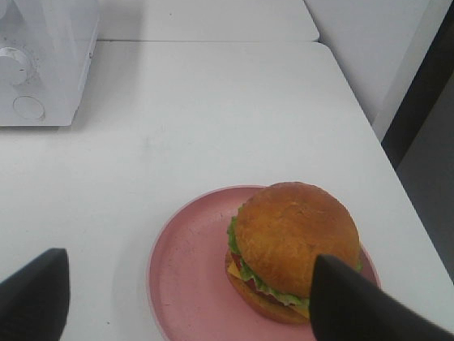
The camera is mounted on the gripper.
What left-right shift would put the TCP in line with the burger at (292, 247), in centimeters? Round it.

8 cm right

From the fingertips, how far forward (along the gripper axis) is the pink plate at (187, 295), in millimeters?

208 mm

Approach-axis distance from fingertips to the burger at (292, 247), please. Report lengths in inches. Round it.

6 in

